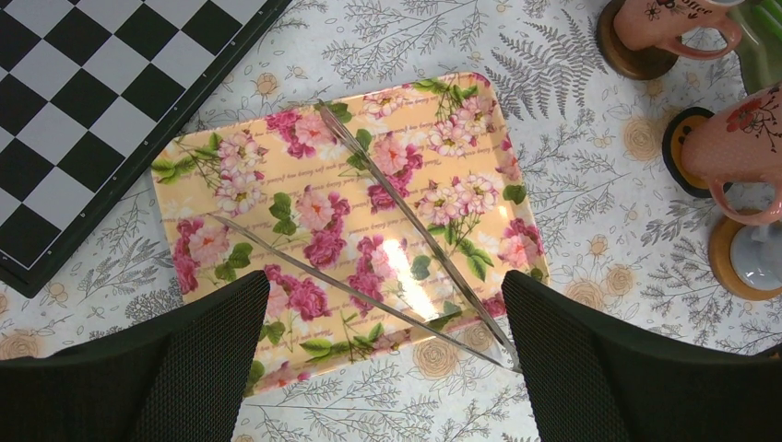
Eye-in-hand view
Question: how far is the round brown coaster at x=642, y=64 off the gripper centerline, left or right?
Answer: right by 0.246 m

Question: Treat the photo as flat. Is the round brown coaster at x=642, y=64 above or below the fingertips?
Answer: above

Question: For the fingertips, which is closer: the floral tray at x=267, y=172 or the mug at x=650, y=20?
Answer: the floral tray

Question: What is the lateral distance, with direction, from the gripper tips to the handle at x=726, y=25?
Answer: right by 0.274 m

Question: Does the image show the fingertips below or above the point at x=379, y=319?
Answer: above

